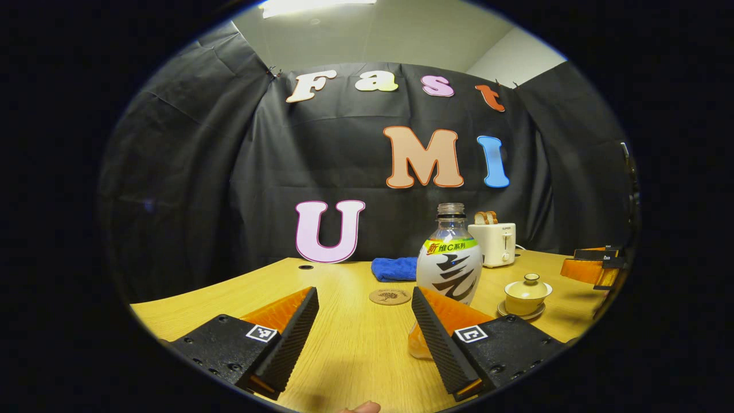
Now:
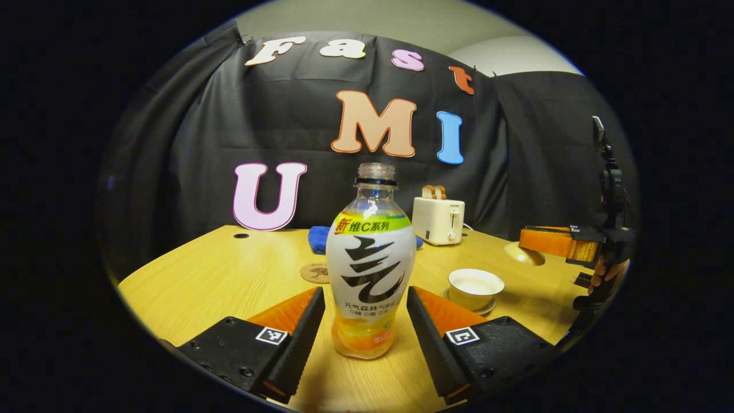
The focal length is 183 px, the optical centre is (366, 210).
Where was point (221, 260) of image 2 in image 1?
[288, 288]
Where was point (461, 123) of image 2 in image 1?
[501, 144]
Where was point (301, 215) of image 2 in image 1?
[362, 248]
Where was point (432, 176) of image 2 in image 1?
[482, 202]
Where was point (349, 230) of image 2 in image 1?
[438, 250]
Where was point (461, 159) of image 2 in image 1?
[507, 182]
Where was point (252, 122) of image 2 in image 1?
[308, 162]
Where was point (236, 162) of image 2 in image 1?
[296, 200]
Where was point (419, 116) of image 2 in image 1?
[461, 144]
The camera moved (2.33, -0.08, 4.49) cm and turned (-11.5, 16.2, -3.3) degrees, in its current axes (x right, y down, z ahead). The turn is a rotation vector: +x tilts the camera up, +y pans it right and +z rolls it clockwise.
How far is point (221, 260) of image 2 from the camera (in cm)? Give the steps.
Same point in image 1: (288, 288)
Lens distortion: too large to triangulate
Depth by eye ≈ 31.1 cm
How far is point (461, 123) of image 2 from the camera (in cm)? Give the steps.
Same point in image 1: (501, 144)
Lens distortion: too large to triangulate
Depth by eye ≈ 73.9 cm
